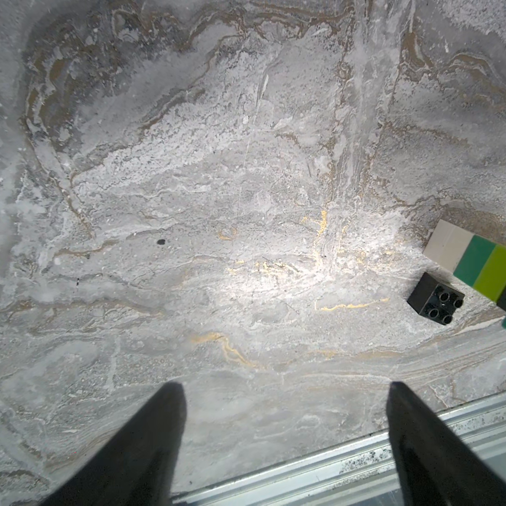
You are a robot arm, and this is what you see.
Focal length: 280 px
### distance from camera to the loose black brick? Report lengths in cm.
Depth: 24.3 cm.

### For this image, determine the depth of the giraffe. Report lengths in cm.
The depth is 16.5 cm.

### How big is the sideways gap from the hand to the loose black brick, and which way? Report lengths in cm.
It comes to 12.9 cm to the right.

